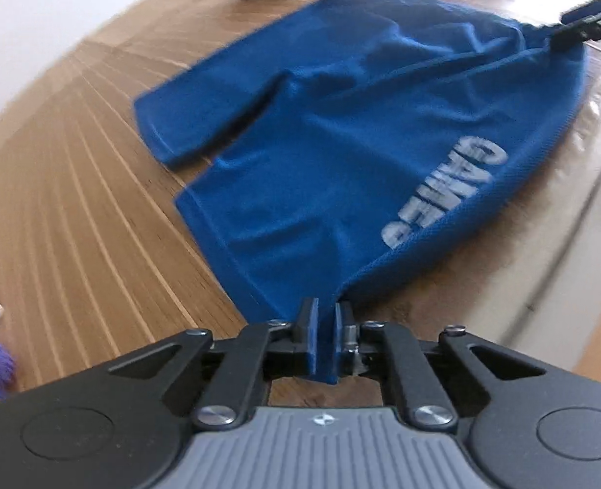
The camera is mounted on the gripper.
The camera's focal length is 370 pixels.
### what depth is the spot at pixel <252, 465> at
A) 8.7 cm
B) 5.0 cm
B

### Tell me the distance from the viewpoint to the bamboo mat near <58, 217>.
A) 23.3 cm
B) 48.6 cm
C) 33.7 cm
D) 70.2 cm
C

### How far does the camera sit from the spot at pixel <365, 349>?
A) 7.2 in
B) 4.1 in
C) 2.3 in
B

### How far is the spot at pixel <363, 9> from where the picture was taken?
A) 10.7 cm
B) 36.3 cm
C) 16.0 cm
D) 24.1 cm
B

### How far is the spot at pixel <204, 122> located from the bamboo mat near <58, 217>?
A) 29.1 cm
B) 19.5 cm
B

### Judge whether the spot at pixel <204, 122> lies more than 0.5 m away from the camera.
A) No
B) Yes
A

